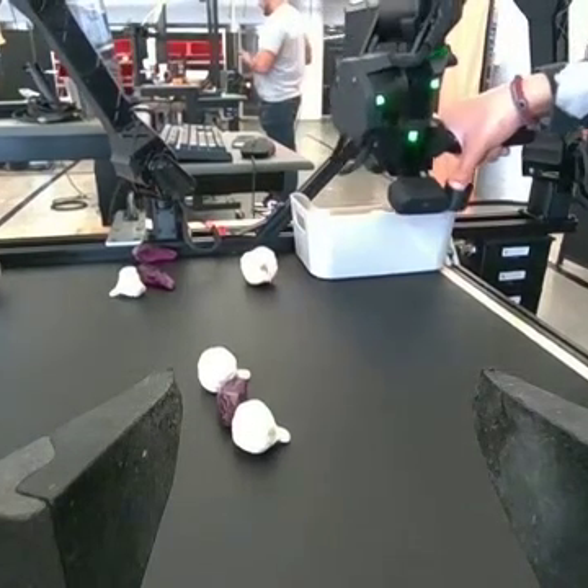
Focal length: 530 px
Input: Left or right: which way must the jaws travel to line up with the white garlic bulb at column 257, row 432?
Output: left
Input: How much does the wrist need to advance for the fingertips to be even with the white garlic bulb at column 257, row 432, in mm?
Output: 200
